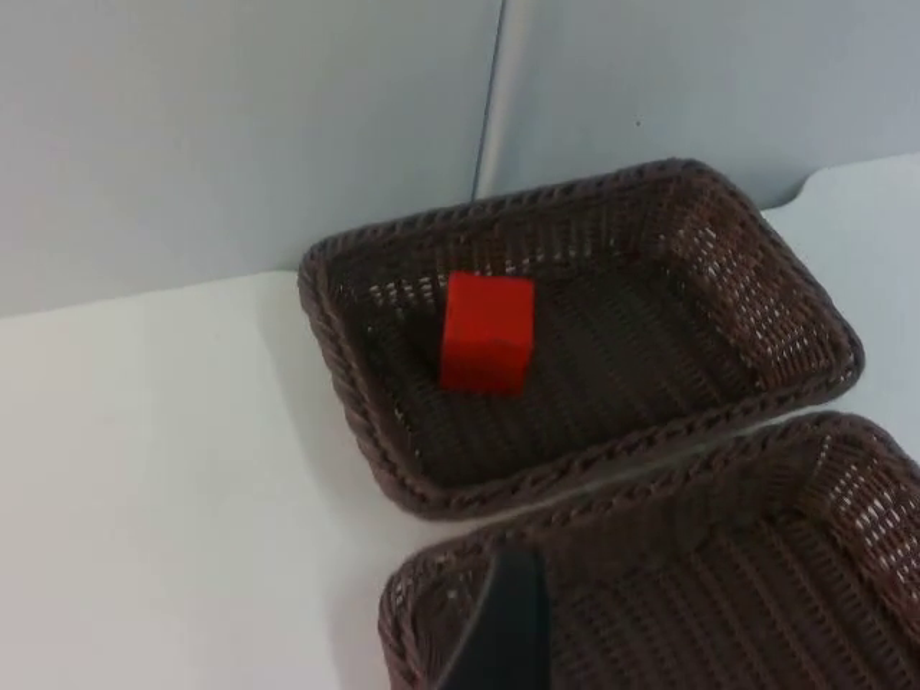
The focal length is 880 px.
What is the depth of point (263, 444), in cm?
50.8
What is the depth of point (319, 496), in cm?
49.3
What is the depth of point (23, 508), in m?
0.471
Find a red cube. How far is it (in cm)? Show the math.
Pixel: (486, 348)
Opposite edges: (483, 391), (494, 278)
Span in the image = √((494 − 483)² + (391 − 278)²) = 114 px
Real span ≈ 6.6 cm
Distance from the camera = focal length × real span / span in the image = 880 × 6.6 / 114 = 50.9 cm
